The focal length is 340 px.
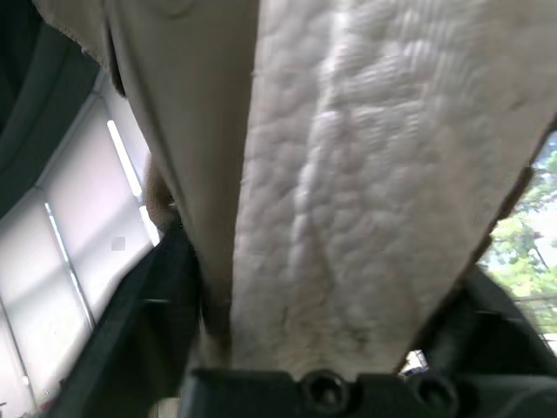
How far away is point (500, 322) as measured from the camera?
0.06 m

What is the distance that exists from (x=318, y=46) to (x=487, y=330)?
6.3 cm

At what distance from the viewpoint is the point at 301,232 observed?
0.06 metres

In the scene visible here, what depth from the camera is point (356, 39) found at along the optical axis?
65 mm

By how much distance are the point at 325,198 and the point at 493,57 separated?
0.135 feet

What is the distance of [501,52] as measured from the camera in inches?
2.46

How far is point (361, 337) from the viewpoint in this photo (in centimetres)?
7.0

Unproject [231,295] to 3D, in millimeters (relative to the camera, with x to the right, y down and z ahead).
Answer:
(-9, 17, 70)

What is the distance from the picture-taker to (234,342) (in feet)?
0.24

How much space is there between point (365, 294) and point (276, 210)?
24 mm

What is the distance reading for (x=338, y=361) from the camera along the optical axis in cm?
7.3

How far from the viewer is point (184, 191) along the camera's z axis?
6.7 centimetres

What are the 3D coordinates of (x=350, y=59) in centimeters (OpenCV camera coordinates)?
(1.4, -3.0, 6.6)

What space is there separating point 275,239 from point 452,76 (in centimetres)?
4.6

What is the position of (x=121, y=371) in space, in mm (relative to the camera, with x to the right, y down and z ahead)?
(-30, 31, 67)

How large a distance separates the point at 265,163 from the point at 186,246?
0.03m

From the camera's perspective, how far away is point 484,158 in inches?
2.78
